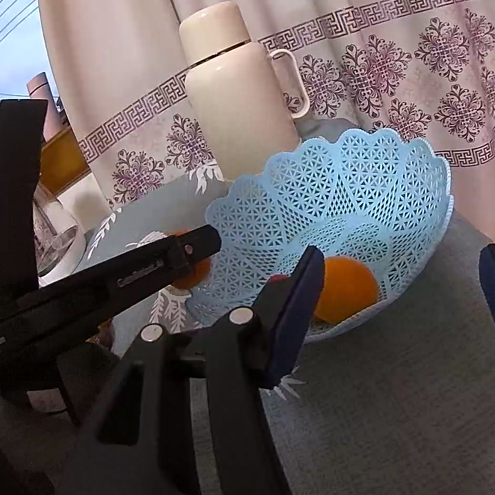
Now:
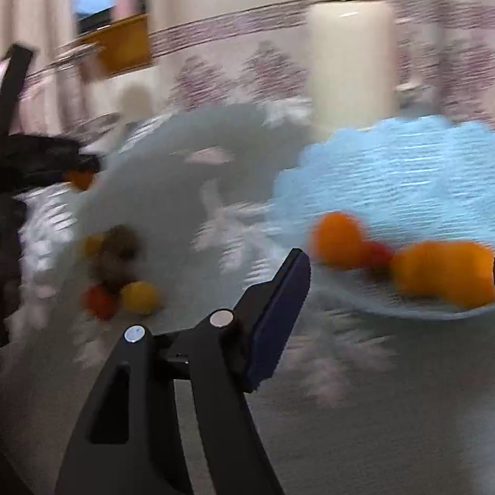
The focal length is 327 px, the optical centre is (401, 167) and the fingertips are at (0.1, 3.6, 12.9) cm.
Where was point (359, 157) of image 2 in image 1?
[257, 200]
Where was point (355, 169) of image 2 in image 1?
[256, 212]
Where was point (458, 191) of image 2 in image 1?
[355, 201]
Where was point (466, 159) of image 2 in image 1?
[354, 168]
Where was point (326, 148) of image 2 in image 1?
[225, 201]
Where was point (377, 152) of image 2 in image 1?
[272, 190]
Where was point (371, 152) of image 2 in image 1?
[266, 192]
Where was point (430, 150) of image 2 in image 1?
[317, 172]
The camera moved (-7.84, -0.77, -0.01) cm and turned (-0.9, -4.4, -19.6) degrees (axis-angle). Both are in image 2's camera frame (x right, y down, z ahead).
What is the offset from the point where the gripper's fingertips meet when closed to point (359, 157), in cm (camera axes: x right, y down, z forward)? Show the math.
In image 1: (257, 200)
Lens distortion: too large to triangulate
Depth by eye ≈ 30.3 cm
Right of the camera = (x - centre x) · depth / focal length = (359 - 401) · 30.3 / 327 = -3.9 cm
Down from the camera = (y - centre y) · depth / focal length = (157 - 167) · 30.3 / 327 = -0.9 cm
Offset = (right, down, depth) - fingertips = (-3.9, -0.9, 30.3) - (0.1, 3.6, 12.9) = (-4.0, -4.5, 17.4) cm
Would closing now pinch that exact spot? no
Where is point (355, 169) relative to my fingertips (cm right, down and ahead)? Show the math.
In image 1: (256, 212)
Lens distortion: too large to triangulate
Depth by eye ≈ 29.9 cm
Right of the camera = (x - centre x) · depth / focal length = (355 - 401) · 29.9 / 327 = -4.2 cm
Down from the camera = (y - centre y) · depth / focal length = (169 - 167) · 29.9 / 327 = 0.2 cm
Offset = (right, down, depth) - fingertips = (-4.2, 0.2, 29.9) - (0.1, 3.6, 12.9) = (-4.3, -3.4, 17.0) cm
Would closing now pinch that exact spot? no
